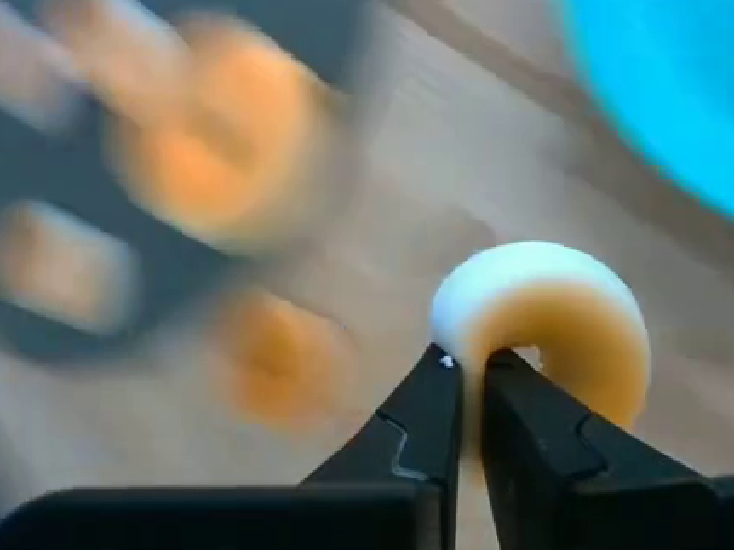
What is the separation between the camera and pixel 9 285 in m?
0.343

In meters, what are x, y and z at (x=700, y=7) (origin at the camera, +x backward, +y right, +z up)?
(-0.154, 0.099, 0.080)

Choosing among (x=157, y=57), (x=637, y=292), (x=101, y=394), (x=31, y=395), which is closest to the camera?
(x=637, y=292)

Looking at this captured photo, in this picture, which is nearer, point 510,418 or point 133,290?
point 510,418

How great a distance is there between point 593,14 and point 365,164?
97 millimetres

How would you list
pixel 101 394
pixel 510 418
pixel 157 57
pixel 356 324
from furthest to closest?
pixel 101 394, pixel 157 57, pixel 356 324, pixel 510 418

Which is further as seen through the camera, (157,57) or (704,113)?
(157,57)

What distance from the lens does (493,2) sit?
0.194 m

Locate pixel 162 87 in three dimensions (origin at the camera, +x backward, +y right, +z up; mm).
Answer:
(-263, -92, 86)

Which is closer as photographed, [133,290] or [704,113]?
[704,113]

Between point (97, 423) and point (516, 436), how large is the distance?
10.86 inches

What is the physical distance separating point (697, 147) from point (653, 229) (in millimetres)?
29

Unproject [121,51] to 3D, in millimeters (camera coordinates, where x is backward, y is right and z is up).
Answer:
(-274, -115, 105)

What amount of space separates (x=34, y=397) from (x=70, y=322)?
2.04 inches

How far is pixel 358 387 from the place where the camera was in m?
0.216

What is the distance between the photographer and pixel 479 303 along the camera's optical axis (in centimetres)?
9.2

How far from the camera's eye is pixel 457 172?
0.198 metres

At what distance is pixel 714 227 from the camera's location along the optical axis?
0.502ft

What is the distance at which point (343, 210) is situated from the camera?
0.733 ft

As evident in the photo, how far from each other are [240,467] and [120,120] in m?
0.185

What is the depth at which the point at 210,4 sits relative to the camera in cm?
26.7

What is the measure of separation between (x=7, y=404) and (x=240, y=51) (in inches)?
10.06

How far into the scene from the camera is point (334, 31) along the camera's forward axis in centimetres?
22.9
